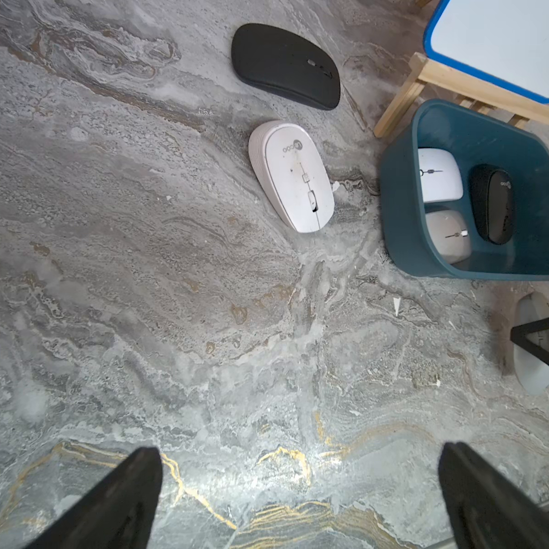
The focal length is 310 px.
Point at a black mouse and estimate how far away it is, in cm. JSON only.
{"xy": [492, 204], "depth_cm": 37.2}
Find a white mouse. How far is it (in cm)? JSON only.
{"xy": [439, 175], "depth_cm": 33.1}
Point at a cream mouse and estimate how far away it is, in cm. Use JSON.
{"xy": [449, 234], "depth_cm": 32.8}
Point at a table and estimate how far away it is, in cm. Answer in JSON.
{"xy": [107, 284], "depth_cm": 21.4}
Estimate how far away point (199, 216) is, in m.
0.25
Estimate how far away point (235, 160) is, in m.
0.27
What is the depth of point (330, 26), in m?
0.33
